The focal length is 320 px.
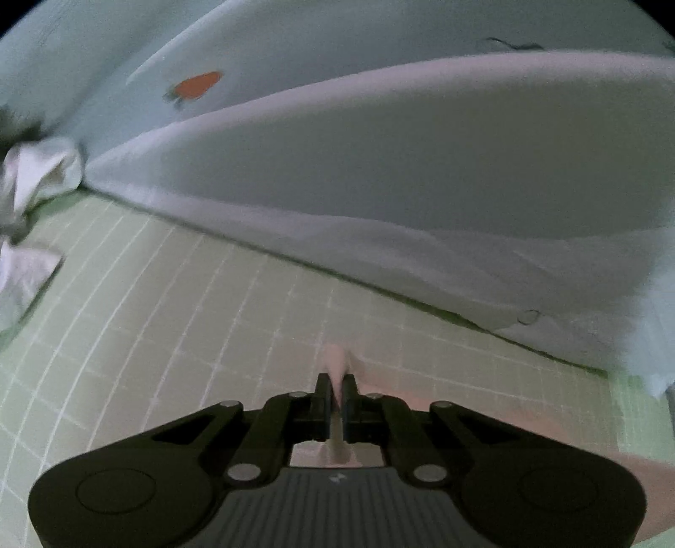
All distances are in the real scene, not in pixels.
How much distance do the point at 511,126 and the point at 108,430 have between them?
36.9 centimetres

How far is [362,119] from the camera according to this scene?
20.2 centimetres

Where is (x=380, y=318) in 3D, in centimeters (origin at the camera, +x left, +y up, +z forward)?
(-4.2, -1.4, 29.9)

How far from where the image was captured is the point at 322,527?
4.4cm

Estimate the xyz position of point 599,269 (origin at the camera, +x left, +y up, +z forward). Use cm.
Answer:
(-26.7, 3.5, 23.5)

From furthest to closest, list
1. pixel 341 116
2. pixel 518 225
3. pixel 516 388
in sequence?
1. pixel 516 388
2. pixel 518 225
3. pixel 341 116

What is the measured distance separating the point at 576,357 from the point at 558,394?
2.60 inches

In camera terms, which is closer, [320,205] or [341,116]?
[341,116]

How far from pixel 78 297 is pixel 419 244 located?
0.33m

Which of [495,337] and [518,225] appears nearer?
[518,225]

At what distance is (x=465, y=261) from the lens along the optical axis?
0.27 metres

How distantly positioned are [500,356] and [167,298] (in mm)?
340

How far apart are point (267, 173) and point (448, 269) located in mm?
186

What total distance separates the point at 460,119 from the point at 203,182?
0.772 feet

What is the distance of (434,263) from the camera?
28.1 cm

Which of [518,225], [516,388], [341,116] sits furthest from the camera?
[516,388]

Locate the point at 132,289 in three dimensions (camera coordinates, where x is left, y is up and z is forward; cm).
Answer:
(19.1, 1.4, 25.0)

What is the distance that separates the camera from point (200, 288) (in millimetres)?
270

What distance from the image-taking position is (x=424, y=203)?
244mm

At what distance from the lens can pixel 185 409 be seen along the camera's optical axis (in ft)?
0.67

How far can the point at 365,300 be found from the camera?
30.8cm

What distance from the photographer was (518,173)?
0.20 metres
